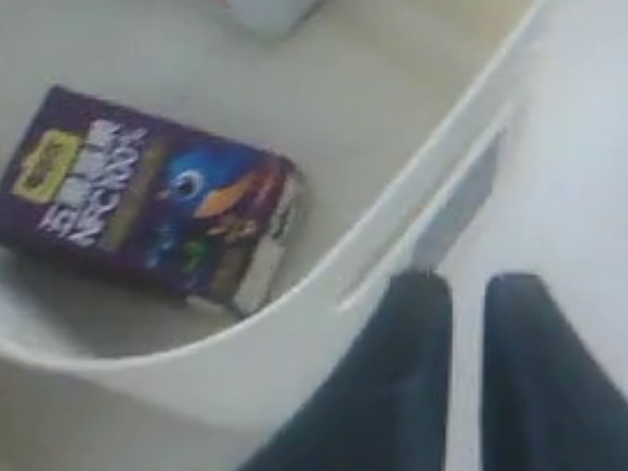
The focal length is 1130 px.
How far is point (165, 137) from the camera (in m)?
0.353
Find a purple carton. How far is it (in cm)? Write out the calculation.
Location: (111, 192)
Opposite edges: (13, 161), (284, 245)
Size in the image = √((284 − 13)² + (245 − 161)²) = 284 px
Physical size ≈ 9.0 cm
Distance = focal length × physical size ÷ size in the image = 1130 × 9.0 ÷ 284 = 35.8 cm
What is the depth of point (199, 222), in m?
0.339
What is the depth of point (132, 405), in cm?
36.3
